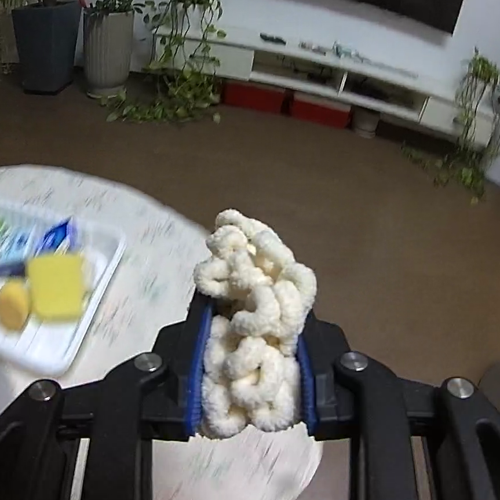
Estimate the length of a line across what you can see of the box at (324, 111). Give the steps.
Real size ≈ 35.0 cm
Edge pixels: (289, 103), (349, 117)
Size in the image = √((349 − 289)² + (117 − 103)²) = 62 px
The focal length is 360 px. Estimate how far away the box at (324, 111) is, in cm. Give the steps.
Distance = focal length × real size ÷ size in the image = 360 × 35.0 ÷ 62 = 203.2 cm
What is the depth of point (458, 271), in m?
1.20
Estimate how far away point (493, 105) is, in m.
1.71
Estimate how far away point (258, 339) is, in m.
0.09
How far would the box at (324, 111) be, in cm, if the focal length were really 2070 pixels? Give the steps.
Distance = focal length × real size ÷ size in the image = 2070 × 35.0 ÷ 62 = 1168.5 cm
